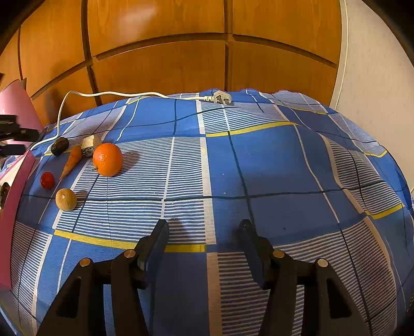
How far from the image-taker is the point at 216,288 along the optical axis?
0.089 meters

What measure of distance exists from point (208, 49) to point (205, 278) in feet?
1.462

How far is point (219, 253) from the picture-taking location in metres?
0.108

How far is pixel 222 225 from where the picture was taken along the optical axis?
0.125 meters

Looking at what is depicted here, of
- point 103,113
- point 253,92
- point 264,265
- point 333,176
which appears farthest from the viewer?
point 253,92

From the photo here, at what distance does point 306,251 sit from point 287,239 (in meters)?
0.021

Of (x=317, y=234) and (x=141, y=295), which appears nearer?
(x=141, y=295)

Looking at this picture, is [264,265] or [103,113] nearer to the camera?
[264,265]

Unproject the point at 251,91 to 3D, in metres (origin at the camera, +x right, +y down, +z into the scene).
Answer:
(0.130, -0.241, 0.366)

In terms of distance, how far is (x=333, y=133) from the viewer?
0.245 meters

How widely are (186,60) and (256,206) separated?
387 millimetres

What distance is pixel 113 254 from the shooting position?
0.104 m

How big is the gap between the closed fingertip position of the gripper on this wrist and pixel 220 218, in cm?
1.4

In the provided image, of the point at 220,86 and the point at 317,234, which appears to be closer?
the point at 317,234

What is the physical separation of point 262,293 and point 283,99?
0.431 metres

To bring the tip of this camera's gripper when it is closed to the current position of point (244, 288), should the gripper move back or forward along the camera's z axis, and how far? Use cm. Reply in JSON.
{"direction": "back", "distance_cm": 4.1}

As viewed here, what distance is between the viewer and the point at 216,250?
0.361ft

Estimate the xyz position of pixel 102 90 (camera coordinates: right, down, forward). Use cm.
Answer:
(-29.7, -26.6, 34.1)

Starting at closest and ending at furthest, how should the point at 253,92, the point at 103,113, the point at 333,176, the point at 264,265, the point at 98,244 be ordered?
the point at 264,265 < the point at 98,244 < the point at 333,176 < the point at 103,113 < the point at 253,92

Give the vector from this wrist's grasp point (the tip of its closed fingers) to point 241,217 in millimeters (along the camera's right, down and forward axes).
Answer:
(31, -6, 1)

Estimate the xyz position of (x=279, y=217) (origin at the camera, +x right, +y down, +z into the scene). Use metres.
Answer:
(0.067, 0.033, 0.127)

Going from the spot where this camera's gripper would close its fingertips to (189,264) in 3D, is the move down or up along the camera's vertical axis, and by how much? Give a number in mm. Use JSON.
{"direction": "down", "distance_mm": 23}

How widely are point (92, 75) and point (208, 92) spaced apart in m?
0.352

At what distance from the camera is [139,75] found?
331mm

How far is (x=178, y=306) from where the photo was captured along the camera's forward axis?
0.080 m

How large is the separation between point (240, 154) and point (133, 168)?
0.131 metres

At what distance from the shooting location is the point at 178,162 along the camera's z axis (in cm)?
17.9
